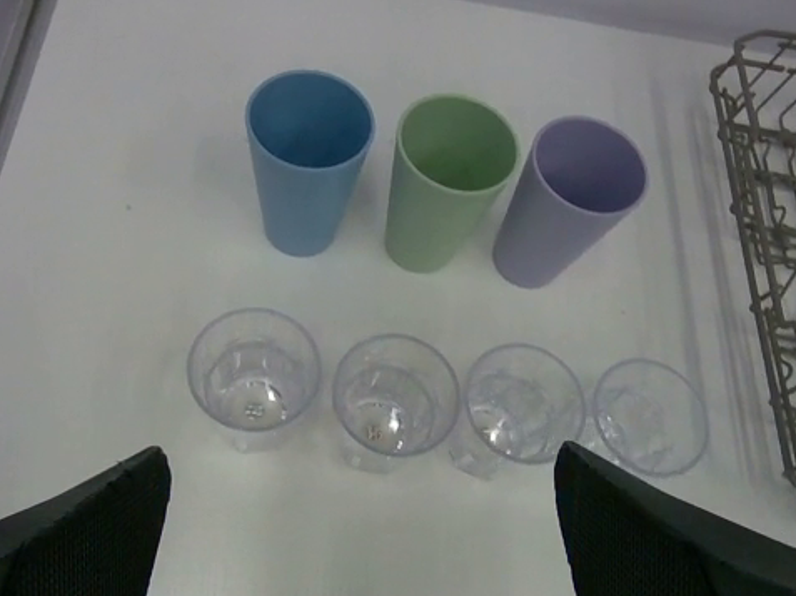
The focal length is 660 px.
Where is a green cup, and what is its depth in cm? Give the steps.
Position in the image: (456, 147)
Edge pixels: (444, 264), (462, 97)
Apparent size = √((462 - 444)² + (264 - 97)²) = 168 px
Physical size ≈ 12.8 cm
Distance from the camera = focal length · physical size / apparent size = 660 · 12.8 / 168 = 50.3 cm
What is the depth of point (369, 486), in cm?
48.2
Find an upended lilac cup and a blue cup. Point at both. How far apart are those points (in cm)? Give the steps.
Upended lilac cup: at (581, 181), depth ≈ 51.5 cm
Blue cup: at (307, 116), depth ≈ 48.0 cm
Offset across the image ≈ 21.7 cm
Depth offset = 51.5 - 48.0 = 3.5 cm
Total distance = √(offset across the image² + depth offset²) = √(21.7² + 3.5²) = 22.0 cm
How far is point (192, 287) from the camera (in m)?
0.521
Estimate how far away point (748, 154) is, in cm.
64.3
